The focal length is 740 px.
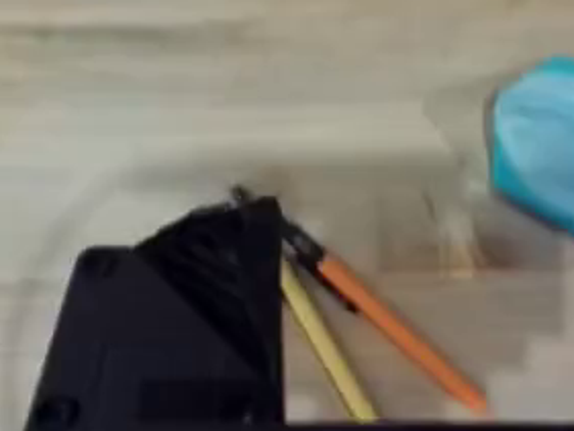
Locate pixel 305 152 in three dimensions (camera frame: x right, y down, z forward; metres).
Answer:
(0.010, -0.034, 0.392)

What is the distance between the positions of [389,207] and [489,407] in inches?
4.47

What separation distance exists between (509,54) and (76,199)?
0.798 ft

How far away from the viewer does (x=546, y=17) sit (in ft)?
1.303

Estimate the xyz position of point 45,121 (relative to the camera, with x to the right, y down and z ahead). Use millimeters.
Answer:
(-128, -50, 391)

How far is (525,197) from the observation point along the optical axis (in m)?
0.371

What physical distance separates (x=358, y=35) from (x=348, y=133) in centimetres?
5.4

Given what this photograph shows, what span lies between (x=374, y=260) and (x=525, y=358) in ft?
0.301

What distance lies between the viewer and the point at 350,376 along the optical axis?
380 mm

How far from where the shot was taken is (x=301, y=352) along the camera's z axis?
0.387 meters

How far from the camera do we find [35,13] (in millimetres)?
394

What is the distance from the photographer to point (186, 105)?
39.3 cm

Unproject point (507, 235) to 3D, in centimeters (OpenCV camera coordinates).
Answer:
(11.6, 1.0, 39.2)

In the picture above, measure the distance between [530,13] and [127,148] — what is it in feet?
0.749

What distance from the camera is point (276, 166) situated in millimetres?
392

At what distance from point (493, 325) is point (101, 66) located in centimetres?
24.7

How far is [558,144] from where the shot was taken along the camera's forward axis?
0.325 metres

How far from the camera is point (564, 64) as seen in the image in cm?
37.2
